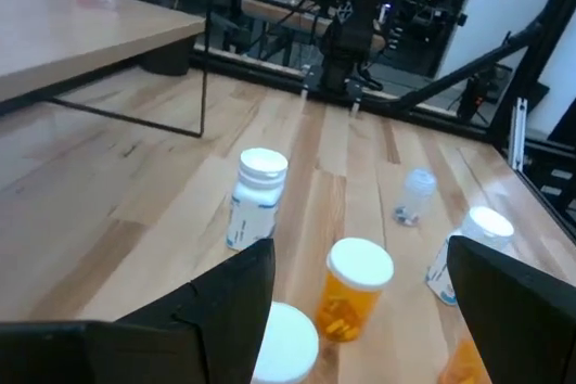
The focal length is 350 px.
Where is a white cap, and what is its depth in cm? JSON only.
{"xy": [360, 263], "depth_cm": 23.4}
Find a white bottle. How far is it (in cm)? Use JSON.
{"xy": [258, 188], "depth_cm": 27.6}
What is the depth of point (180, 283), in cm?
26.5
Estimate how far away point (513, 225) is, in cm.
47.2
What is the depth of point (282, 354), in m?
0.166
